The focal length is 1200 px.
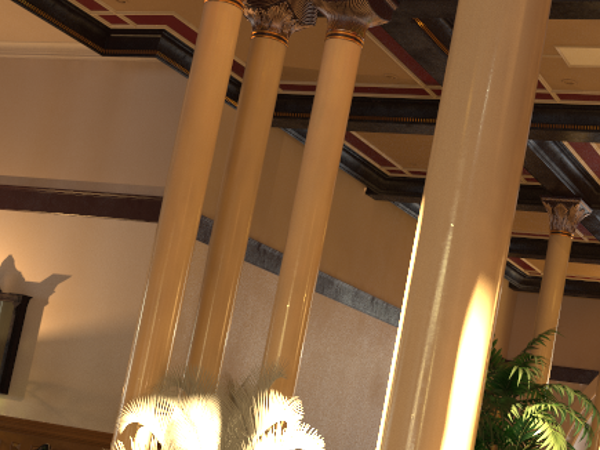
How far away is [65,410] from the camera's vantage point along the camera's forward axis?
15.5 metres

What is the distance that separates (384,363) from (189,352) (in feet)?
34.2

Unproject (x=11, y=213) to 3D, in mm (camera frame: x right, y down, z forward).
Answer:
(-3744, -118, 16710)

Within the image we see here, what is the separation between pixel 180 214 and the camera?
10.9 m

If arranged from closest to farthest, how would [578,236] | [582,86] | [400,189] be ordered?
[582,86] < [400,189] < [578,236]

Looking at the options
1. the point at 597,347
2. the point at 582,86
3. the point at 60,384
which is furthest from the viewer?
the point at 597,347

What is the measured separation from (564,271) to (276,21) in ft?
25.2

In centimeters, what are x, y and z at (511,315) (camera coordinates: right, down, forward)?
(487, 205, 2705)

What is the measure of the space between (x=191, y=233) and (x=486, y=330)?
6.88m

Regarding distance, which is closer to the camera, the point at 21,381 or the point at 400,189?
the point at 21,381

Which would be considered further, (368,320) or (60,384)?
(368,320)

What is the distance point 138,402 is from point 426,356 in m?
6.74

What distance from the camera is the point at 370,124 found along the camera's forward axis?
1625 centimetres

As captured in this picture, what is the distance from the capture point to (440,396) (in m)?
4.16

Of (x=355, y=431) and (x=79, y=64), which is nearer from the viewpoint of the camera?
(x=79, y=64)

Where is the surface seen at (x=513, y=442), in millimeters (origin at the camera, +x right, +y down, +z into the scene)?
(877, 876, 4735)

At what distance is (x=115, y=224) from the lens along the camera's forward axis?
1585 cm

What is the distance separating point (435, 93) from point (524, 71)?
1105 cm

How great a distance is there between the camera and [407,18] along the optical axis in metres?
12.3

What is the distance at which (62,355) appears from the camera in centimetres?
1572

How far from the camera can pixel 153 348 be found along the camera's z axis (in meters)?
10.7

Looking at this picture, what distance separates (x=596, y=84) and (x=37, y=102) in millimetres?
7578

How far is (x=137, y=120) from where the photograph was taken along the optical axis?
16.1m
